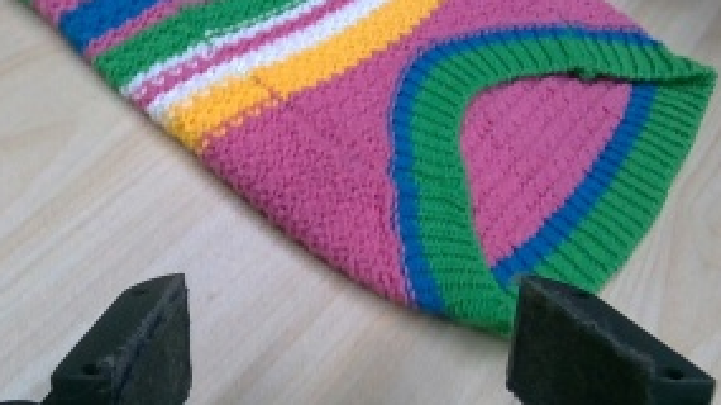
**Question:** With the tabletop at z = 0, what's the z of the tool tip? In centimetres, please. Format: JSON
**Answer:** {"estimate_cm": 2.4}

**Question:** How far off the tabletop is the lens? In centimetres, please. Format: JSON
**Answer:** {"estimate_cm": 12.6}

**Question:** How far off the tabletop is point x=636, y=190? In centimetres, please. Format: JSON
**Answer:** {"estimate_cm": 0.0}

